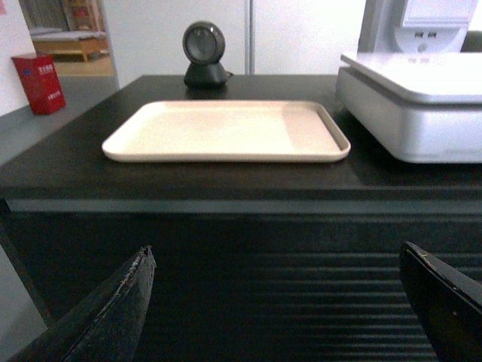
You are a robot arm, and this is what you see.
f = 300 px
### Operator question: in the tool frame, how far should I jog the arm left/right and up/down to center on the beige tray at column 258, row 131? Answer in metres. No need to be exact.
Move 0.01 metres to the right and 0.09 metres down.

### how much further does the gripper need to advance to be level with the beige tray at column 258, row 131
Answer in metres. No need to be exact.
Around 0.35 metres forward.

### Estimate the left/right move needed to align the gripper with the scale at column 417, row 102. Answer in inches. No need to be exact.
Looks like 6 inches to the right.

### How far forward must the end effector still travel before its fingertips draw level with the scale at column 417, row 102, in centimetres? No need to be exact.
The scale at column 417, row 102: 23 centimetres.

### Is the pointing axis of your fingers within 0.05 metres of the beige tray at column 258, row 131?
no

